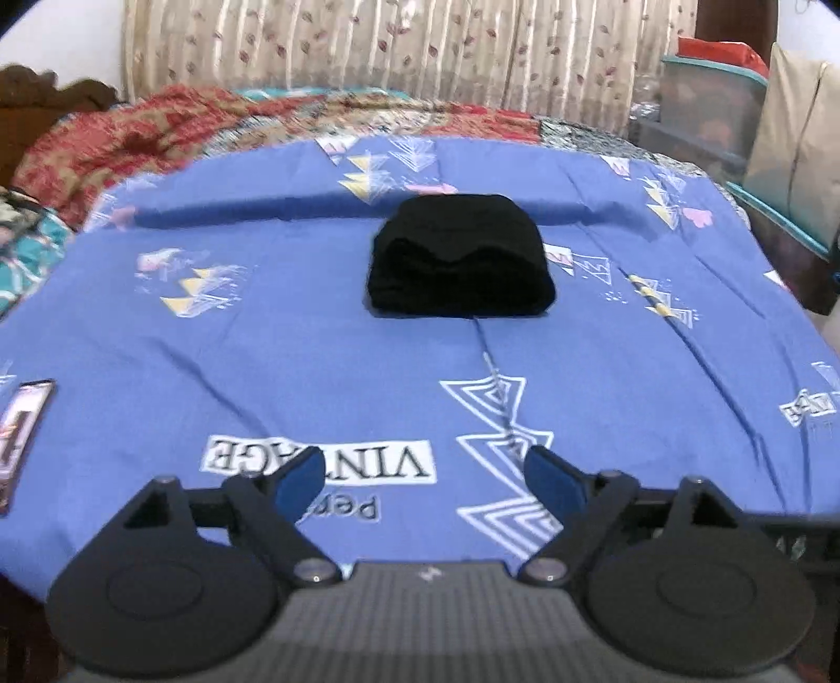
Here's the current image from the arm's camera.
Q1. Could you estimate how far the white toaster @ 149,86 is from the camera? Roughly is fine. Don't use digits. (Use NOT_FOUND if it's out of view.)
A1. NOT_FOUND

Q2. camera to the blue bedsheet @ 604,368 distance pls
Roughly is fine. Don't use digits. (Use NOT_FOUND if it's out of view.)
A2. thirty-seven centimetres

